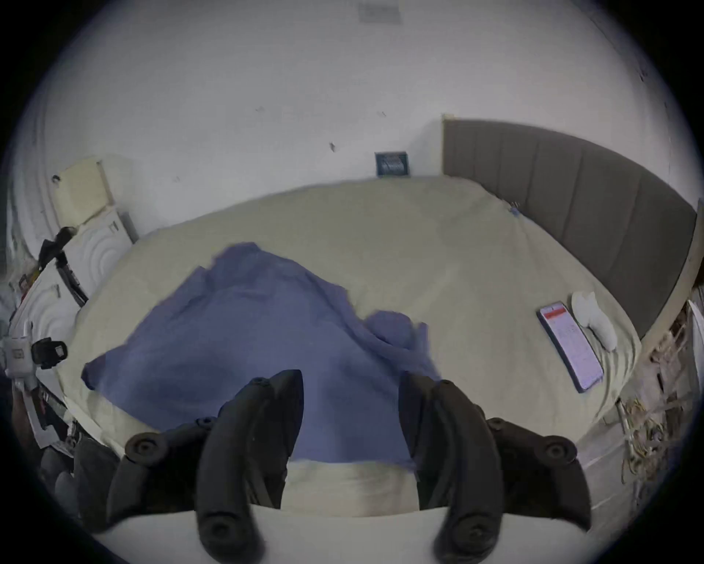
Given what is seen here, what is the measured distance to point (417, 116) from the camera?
0.829 meters

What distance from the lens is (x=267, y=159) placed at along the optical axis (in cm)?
91.4

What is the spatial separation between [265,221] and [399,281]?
514 millimetres

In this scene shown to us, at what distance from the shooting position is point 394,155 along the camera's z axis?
0.969 m

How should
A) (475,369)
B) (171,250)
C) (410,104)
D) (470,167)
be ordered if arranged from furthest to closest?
1. (410,104)
2. (470,167)
3. (171,250)
4. (475,369)

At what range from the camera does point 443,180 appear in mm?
775

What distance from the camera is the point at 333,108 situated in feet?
2.594

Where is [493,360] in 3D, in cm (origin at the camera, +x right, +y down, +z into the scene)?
(18.6, 10.2, 22.1)

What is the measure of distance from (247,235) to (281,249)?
7.54 inches

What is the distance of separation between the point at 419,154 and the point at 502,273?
944mm

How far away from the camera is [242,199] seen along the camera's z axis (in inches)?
40.28

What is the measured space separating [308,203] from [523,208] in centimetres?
71.8

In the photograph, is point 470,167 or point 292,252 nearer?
point 292,252

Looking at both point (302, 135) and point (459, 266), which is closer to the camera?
point (459, 266)

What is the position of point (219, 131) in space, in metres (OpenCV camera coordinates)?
(-0.703, -0.796, 0.761)

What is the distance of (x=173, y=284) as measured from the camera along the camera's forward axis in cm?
42.2

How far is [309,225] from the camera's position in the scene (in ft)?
1.826

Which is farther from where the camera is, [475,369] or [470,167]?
[470,167]

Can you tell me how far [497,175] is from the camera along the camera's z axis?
1.756 feet

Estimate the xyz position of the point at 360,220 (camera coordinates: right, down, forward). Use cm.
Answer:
(2.1, -16.3, 53.7)

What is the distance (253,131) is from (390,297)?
108.5 centimetres

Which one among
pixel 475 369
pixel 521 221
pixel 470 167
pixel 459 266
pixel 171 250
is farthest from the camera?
pixel 470 167

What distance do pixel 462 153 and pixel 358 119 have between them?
0.534 m
